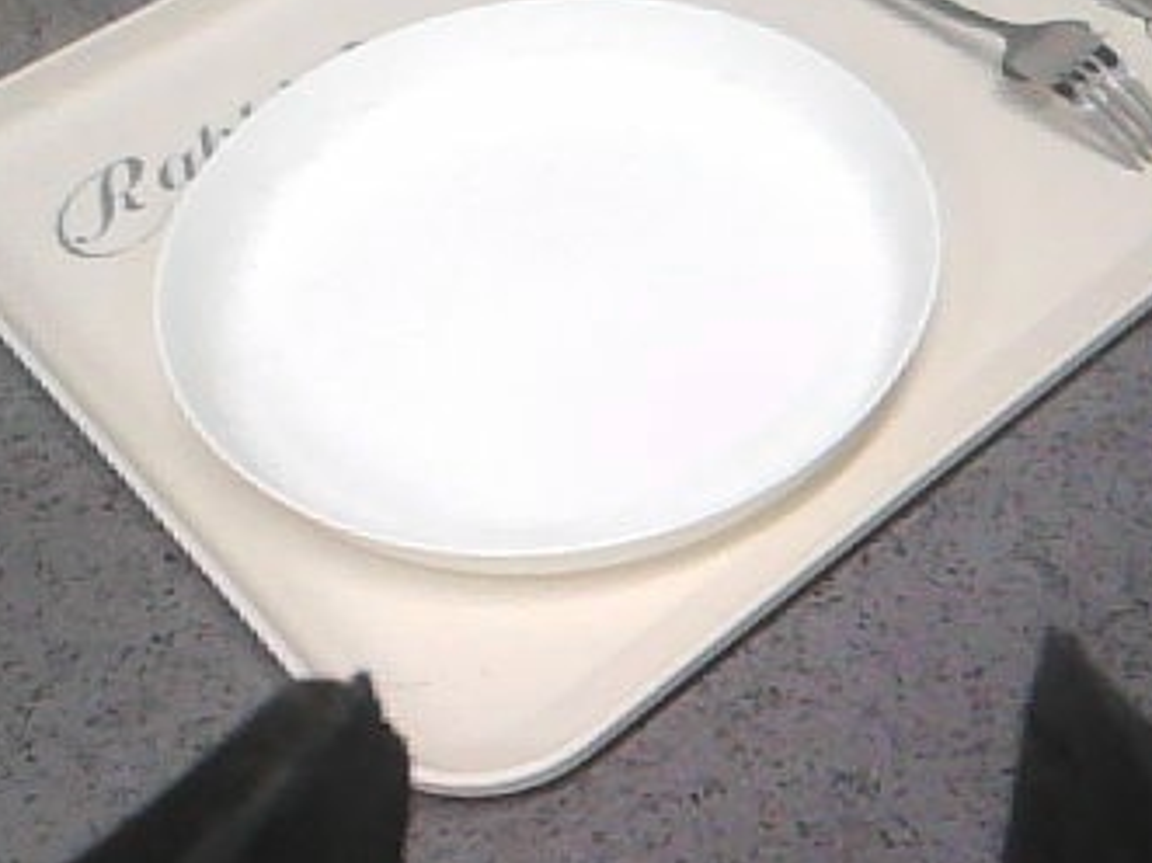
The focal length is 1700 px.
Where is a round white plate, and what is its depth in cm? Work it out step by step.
Pixel: (544, 280)
Edges: (161, 283), (934, 283)
Apparent span = 934 - 161 = 773 px
Actual span ≈ 18.0 cm
Distance = focal length * actual span / apparent span = 1700 * 18.0 / 773 = 39.6 cm
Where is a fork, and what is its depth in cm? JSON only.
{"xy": [1063, 53], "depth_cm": 44.5}
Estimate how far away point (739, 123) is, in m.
0.442
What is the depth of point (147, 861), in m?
0.088
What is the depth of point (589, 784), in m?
0.333
